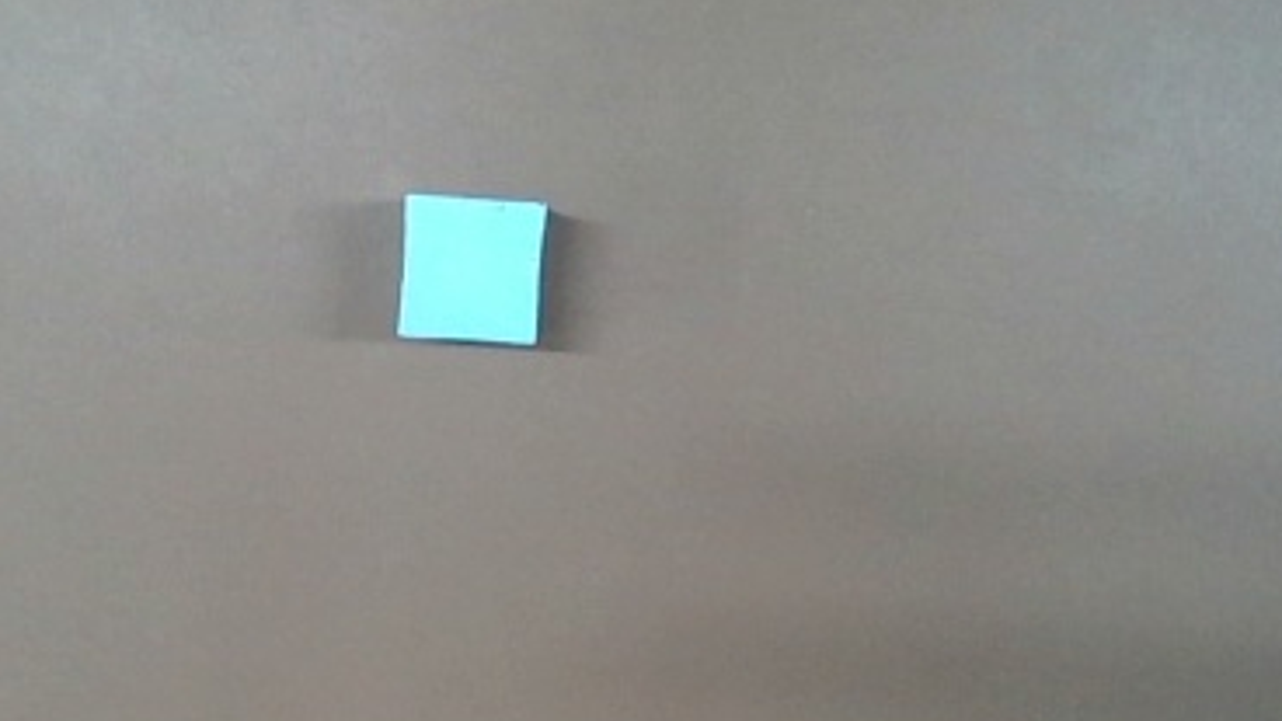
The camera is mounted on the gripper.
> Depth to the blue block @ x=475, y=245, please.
That's 0.563 metres.
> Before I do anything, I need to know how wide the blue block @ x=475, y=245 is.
The blue block @ x=475, y=245: about 0.055 metres.
